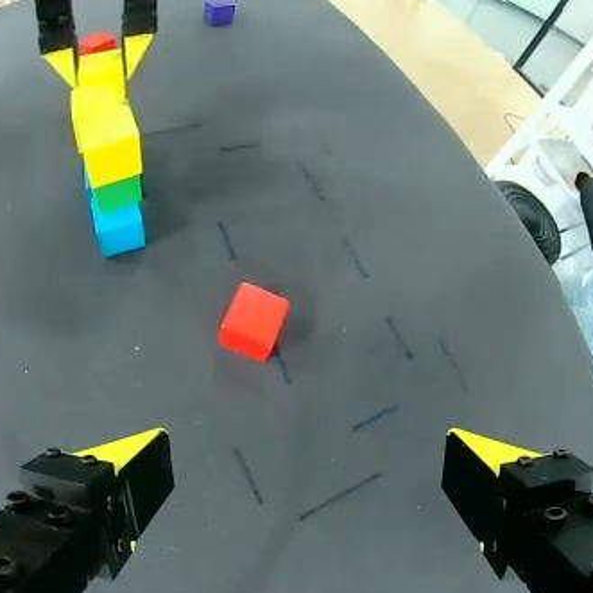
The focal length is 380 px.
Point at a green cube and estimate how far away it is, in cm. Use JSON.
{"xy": [120, 194], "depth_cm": 18.7}
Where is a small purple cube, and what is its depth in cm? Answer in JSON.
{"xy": [221, 9], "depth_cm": 35.3}
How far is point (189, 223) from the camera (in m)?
0.249
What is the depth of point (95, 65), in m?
0.172
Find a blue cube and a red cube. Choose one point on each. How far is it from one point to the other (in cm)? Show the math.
Blue cube: pixel (120, 233), depth: about 20.8 cm
Red cube: pixel (251, 325), depth: about 20.2 cm
Gap in the image plane: about 10.2 cm
Depth gap = 20.8 - 20.2 = 0.6 cm
Distance = sqrt(gap in the image plane^2 + depth gap^2) = sqrt(10.2^2 + 0.6^2) = 10.2 cm
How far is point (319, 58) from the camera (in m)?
0.387
